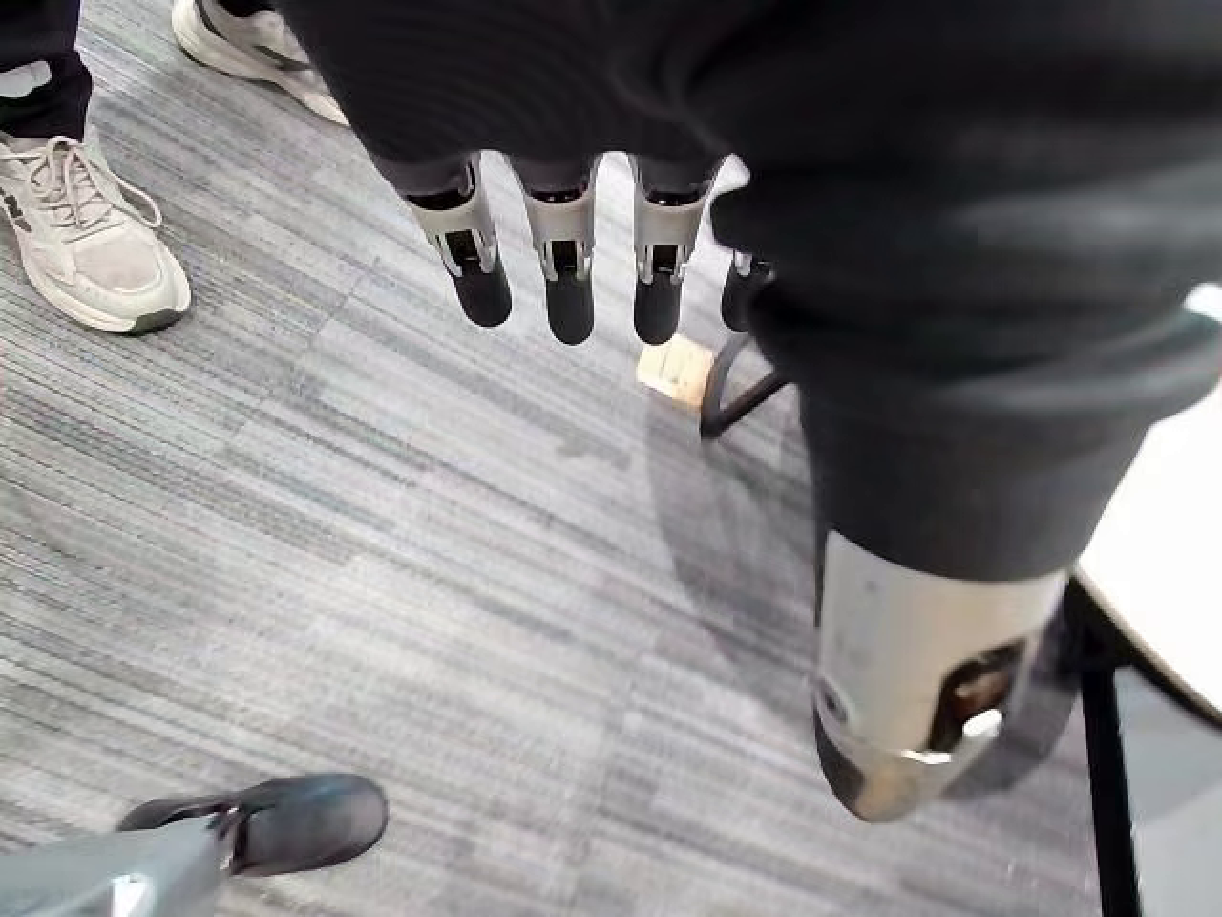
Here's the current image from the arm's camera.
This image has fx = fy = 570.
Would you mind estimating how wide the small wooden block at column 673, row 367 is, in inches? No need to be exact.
4 in.
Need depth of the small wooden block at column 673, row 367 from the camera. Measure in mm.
761 mm.
